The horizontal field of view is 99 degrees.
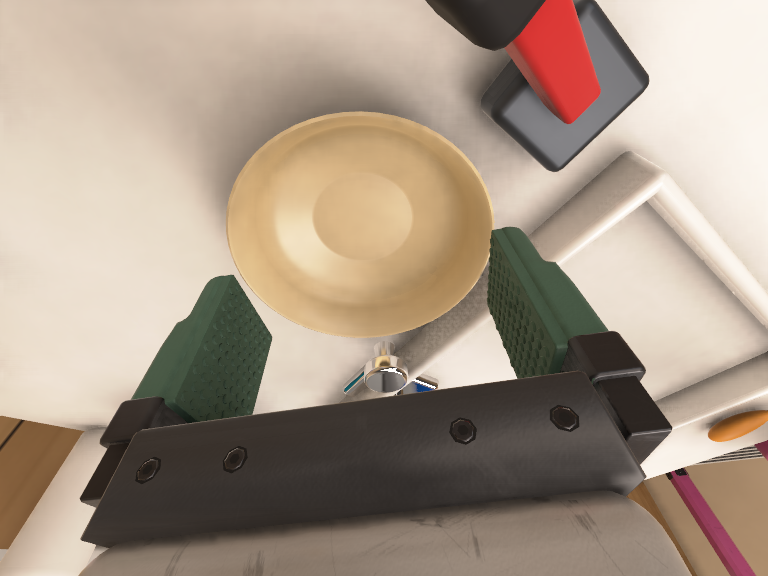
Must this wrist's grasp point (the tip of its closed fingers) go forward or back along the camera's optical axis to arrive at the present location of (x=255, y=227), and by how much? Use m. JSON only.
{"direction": "forward", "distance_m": 0.065}

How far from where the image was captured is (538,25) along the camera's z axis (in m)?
0.095

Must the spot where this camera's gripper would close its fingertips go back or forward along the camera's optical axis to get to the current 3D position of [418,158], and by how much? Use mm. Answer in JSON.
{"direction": "forward", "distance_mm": 54}

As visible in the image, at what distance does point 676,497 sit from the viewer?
65.18 inches

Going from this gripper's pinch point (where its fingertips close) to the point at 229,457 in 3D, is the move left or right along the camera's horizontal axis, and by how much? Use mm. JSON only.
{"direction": "left", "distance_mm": 23}

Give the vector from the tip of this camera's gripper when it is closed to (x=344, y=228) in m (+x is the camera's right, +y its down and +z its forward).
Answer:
(-0.021, -0.041, 0.090)

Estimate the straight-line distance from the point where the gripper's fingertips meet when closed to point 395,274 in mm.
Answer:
114

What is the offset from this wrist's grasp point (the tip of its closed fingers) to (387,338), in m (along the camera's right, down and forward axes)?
(0.009, 0.047, 0.180)

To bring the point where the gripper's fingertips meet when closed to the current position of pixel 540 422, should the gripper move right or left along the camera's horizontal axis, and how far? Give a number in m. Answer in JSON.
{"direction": "right", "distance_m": 0.034}

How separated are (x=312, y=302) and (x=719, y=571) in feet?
7.619

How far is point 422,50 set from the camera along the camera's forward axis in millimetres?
164

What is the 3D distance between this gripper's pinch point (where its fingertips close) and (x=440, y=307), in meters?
0.106

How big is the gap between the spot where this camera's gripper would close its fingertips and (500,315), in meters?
0.051

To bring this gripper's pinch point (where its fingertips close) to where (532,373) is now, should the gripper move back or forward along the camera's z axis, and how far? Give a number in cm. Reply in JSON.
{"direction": "back", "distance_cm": 3.7}

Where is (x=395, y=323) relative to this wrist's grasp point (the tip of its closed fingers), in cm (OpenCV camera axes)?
(1.5, 2.5, 10.8)

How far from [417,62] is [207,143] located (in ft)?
0.408

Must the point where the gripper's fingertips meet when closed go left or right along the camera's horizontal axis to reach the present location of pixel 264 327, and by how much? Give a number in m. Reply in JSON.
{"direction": "left", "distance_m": 0.045}

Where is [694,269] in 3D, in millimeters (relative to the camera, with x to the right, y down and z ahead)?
(258, -15, 272)

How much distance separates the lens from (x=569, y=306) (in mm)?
83
